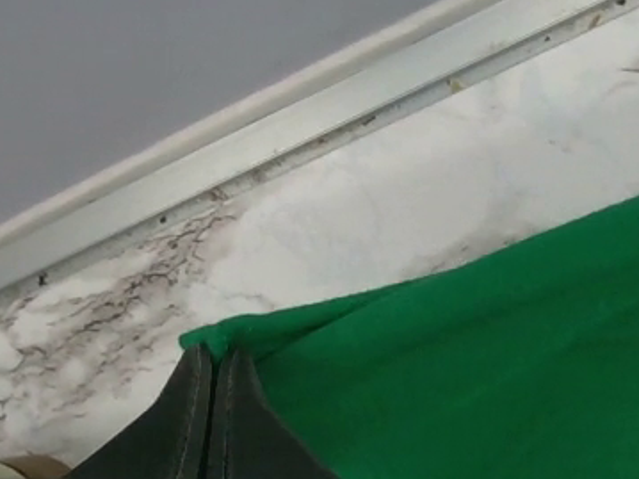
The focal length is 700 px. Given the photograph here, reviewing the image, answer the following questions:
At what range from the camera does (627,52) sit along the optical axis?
0.282m

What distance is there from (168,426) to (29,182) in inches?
9.96

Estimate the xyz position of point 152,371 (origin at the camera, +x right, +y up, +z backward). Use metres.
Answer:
(-0.074, -0.058, -0.301)

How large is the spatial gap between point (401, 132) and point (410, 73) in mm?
26

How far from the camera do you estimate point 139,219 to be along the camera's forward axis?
322 millimetres

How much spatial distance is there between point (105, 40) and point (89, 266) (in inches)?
4.53

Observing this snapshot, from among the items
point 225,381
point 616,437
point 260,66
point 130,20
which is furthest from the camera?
point 260,66

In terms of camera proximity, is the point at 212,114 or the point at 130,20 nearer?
the point at 130,20

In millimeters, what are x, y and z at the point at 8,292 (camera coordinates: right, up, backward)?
(-156, -26, -333)

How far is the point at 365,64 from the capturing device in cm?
30.7

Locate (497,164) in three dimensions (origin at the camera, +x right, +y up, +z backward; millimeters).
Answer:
(69, 29, -285)

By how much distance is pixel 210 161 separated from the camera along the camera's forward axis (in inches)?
12.47

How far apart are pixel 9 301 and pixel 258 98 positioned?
6.17 inches

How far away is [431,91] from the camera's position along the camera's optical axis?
29.7 cm

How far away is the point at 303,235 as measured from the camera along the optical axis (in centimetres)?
29.9

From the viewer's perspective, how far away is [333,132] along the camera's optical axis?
304 mm

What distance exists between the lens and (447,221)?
0.935 feet

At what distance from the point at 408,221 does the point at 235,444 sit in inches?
8.16

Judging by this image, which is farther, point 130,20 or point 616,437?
point 616,437

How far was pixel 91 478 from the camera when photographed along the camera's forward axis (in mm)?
77

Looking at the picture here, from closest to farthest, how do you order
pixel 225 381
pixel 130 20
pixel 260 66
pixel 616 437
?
pixel 225 381 < pixel 130 20 < pixel 616 437 < pixel 260 66

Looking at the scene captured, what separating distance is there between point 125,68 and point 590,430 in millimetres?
223

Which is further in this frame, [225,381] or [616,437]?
[616,437]
